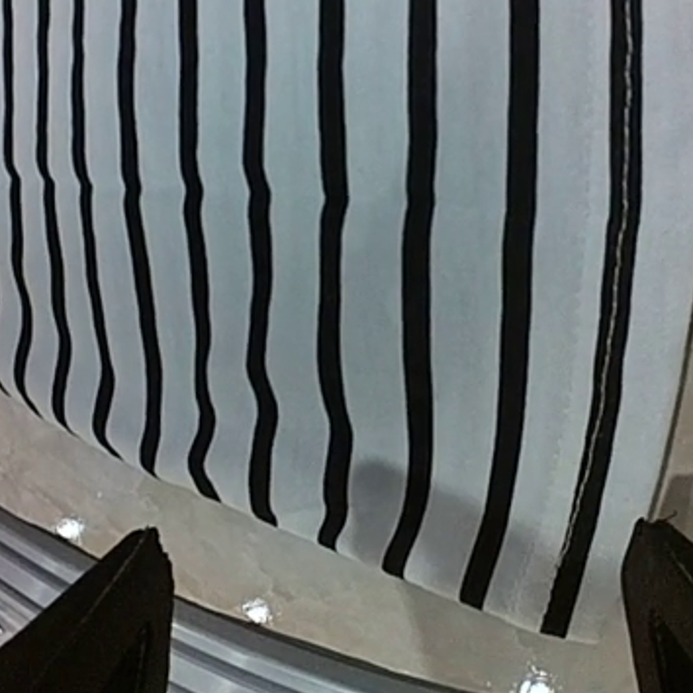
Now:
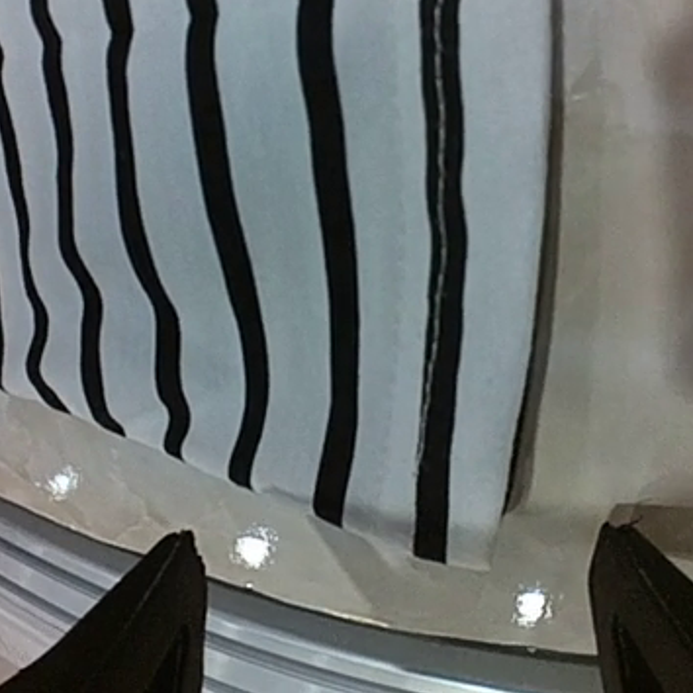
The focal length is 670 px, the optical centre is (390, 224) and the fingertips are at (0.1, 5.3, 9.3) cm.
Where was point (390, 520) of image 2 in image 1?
[527, 603]
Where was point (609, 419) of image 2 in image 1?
out of view
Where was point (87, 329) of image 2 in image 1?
[259, 437]
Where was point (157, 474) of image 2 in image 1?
[293, 558]
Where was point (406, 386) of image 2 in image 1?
[558, 501]
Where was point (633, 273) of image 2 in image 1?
out of view
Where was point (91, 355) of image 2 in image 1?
[261, 459]
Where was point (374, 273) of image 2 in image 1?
[540, 415]
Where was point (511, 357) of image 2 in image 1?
[645, 481]
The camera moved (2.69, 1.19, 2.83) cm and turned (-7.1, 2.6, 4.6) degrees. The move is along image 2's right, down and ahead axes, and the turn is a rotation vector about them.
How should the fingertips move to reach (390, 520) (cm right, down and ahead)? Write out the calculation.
Same point in image 1: (527, 603)
Lens distortion: too large to triangulate
Estimated depth: about 10.9 cm
Right of the camera: about 0.0 cm
Down from the camera: about 5.2 cm
From the fingertips = (right, down, depth) - fingertips = (0.0, 5.2, 10.9) - (0.1, 5.3, 9.3) = (-0.1, -0.1, 1.6) cm
Would closing now pinch that exact spot? maybe
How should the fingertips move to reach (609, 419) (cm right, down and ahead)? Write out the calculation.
Same point in image 1: out of view, so can't triangulate
Estimated depth: about 9.2 cm
Right of the camera: about 3.2 cm
Down from the camera: about 2.9 cm
From the fingertips = (right, down, depth) - fingertips = (3.2, 2.9, 9.2) - (0.1, 5.3, 9.3) = (3.1, -2.4, -0.1) cm
Would closing now pinch that exact spot? no
